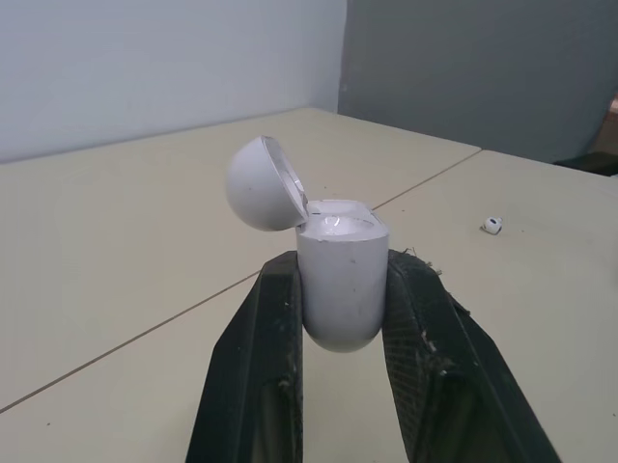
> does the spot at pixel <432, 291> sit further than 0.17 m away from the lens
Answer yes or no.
no
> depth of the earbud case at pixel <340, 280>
about 0.075 m
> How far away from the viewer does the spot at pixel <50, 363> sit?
about 0.202 m
